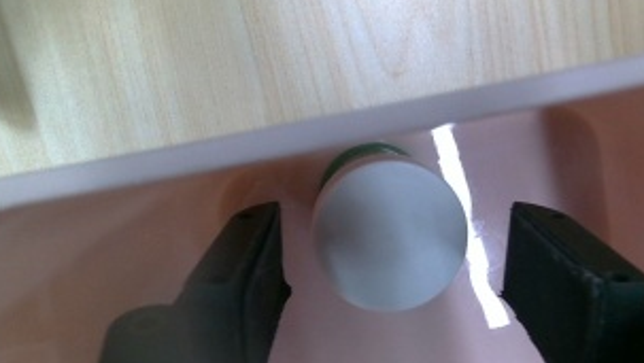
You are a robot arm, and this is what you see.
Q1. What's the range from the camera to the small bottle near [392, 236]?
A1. 116 millimeters.

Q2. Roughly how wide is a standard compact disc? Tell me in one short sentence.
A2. A standard compact disc is 12 centimetres across.

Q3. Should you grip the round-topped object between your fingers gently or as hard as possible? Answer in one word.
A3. Gently

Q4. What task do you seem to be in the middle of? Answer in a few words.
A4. Picking up or placing a round-topped container

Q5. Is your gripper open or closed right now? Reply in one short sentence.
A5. My gripper is open, with a gap between its fingers.

